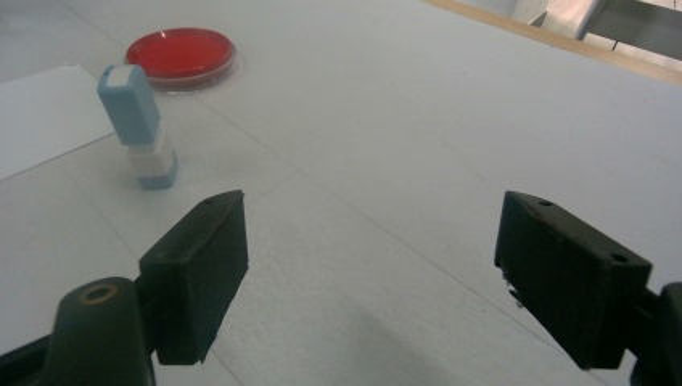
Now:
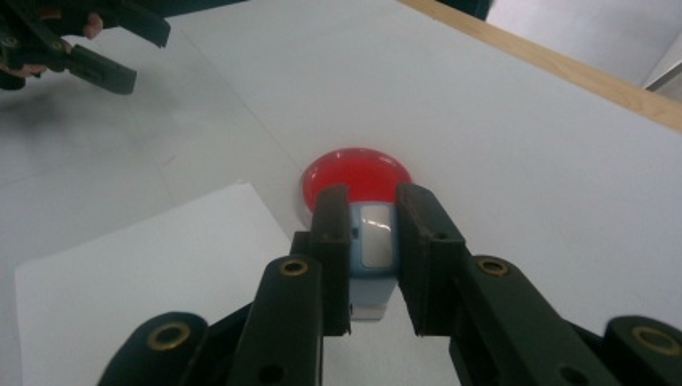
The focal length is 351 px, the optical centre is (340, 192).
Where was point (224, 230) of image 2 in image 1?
[48, 97]
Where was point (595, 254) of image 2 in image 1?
[384, 83]
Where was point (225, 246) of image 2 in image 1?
[48, 107]
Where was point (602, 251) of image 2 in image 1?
[390, 81]
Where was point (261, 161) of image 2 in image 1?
[93, 52]
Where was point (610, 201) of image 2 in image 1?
[403, 54]
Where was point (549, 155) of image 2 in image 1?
[361, 32]
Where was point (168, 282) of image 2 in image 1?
out of view
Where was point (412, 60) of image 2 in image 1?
out of view
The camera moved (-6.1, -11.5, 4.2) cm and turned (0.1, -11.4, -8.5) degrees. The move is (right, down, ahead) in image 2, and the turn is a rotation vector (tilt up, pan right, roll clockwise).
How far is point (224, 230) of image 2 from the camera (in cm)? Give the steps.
In image 1: (48, 97)
Lens distortion: small
Corrected for the turn = (48, 97) rotated by (-0.1, 11.4, 8.5) degrees = (165, 77)
Disparity in y = 77 − 230 = -153 px
Pixels from centre = 77 − 192 = -115 px
Depth = (focal length × move down − pixels from centre × move ahead) / disparity = (351 × (-11.5) − (-115) × 4.2) / (-153) = (-4036.5 − (-483)) / (-153) = -3553.5 / (-153) = 23.2 cm
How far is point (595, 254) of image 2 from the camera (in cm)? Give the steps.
In image 1: (384, 83)
Lens distortion: small
Corrected for the turn = (384, 83) rotated by (-0.1, 11.4, 8.5) degrees = (474, 92)
Disparity in y = 92 − 254 = -162 px
Pixels from centre = 92 − 192 = -100 px
Depth = (focal length × move down − pixels from centre × move ahead) / disparity = (351 × (-11.5) − (-100) × 4.2) / (-162) = (-4036.5 − (-420)) / (-162) = -3616.5 / (-162) = 22.3 cm
